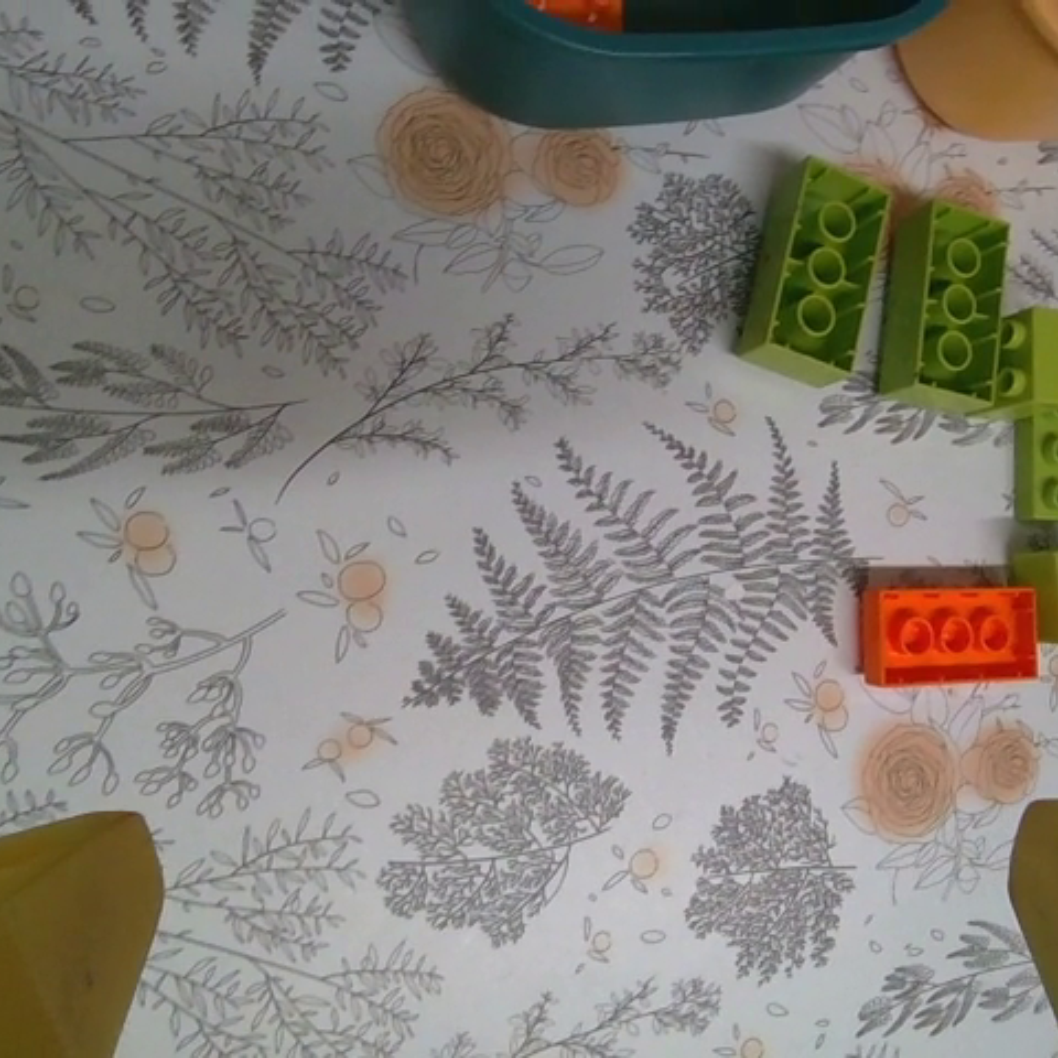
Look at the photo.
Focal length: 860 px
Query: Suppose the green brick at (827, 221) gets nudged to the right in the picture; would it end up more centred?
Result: No
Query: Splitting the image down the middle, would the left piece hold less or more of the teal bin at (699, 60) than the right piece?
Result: Less
